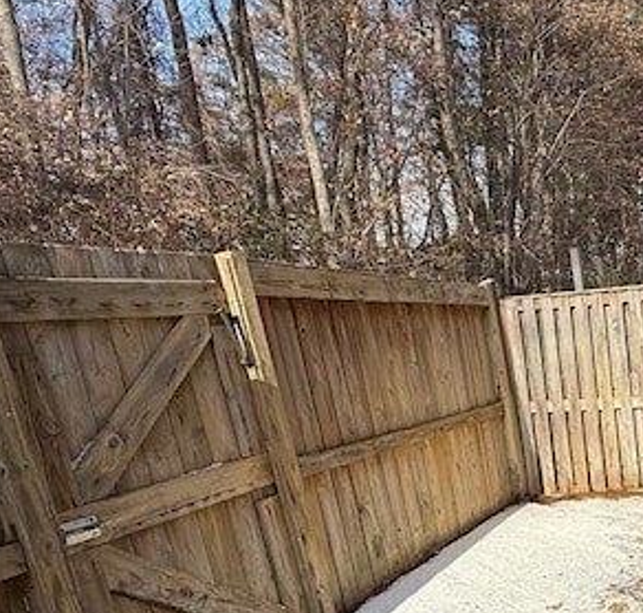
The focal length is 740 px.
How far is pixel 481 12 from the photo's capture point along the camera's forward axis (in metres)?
9.14

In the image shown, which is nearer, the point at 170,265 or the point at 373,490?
the point at 170,265

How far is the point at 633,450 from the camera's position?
5945mm

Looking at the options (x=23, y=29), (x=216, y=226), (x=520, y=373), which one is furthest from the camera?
(x=23, y=29)

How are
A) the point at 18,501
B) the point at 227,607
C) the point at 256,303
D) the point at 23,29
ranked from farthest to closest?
the point at 23,29, the point at 256,303, the point at 227,607, the point at 18,501

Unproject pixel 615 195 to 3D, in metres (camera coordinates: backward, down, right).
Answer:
(-11.38, -1.69, 4.57)

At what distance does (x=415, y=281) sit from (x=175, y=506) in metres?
2.70

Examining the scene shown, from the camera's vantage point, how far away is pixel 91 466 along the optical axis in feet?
9.00

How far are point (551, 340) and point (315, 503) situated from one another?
3.26m

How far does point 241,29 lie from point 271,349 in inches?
286

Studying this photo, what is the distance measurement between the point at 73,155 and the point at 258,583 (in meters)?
4.66

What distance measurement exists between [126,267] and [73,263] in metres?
0.25

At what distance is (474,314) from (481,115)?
440 cm

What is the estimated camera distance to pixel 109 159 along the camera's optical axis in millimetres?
7002

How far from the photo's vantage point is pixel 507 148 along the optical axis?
9.32 metres

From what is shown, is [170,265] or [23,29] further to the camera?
[23,29]

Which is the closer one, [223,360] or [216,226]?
[223,360]

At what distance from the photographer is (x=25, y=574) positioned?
2.40 m

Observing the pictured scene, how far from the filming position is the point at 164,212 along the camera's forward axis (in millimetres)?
7137

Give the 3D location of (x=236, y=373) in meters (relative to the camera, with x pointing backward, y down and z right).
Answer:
(-3.52, 0.33, -0.37)

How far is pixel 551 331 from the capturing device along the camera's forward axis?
6.23m

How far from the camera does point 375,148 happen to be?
9050mm

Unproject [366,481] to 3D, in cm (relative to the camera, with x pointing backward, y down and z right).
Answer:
(-425, 103, 27)
